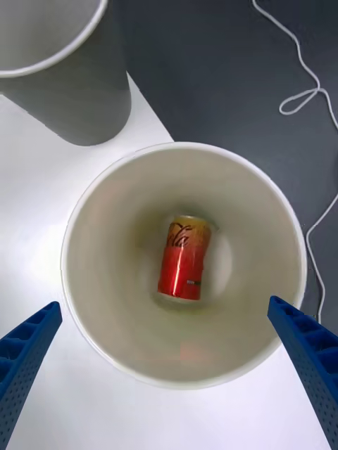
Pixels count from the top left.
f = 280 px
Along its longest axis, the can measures 11.3 cm.
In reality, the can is 5.7 cm wide.
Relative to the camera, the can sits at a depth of 38.1 cm.
